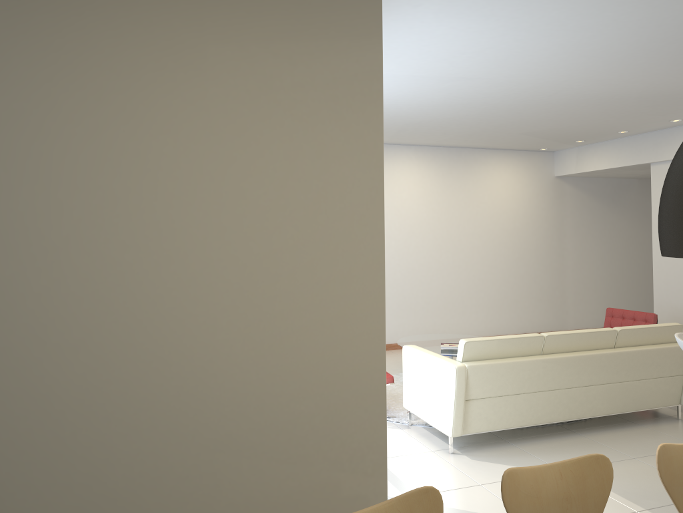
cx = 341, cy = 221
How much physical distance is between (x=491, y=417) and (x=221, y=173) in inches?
134

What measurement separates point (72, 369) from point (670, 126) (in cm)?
807

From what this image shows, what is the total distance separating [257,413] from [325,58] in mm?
1616

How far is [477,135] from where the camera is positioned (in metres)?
8.55

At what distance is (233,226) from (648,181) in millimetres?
10433

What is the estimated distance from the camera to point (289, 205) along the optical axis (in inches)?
104

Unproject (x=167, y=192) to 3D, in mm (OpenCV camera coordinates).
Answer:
(-728, -123, 2464)

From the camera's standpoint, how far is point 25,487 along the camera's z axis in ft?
7.42

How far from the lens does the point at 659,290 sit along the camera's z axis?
8.31 m

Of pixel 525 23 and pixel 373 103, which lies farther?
pixel 525 23

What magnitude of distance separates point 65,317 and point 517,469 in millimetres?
1832

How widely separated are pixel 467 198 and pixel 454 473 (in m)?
5.86

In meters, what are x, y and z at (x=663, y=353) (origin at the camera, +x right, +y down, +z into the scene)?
(2.91, 1.19, 5.35)

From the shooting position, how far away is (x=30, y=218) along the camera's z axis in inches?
90.2

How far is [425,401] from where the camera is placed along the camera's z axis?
5.11m

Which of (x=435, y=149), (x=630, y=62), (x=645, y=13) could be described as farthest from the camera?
(x=435, y=149)

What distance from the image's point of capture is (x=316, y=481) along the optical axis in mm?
2647

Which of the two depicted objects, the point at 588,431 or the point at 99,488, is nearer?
the point at 99,488

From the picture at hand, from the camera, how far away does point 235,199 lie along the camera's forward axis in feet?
8.40

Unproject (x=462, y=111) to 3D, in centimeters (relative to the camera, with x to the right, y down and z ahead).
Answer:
(140, -128, 683)

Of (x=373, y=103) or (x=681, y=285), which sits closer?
(x=373, y=103)

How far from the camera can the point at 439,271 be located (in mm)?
9439

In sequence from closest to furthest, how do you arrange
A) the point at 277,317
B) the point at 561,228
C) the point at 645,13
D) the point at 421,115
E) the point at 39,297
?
the point at 39,297, the point at 277,317, the point at 645,13, the point at 421,115, the point at 561,228
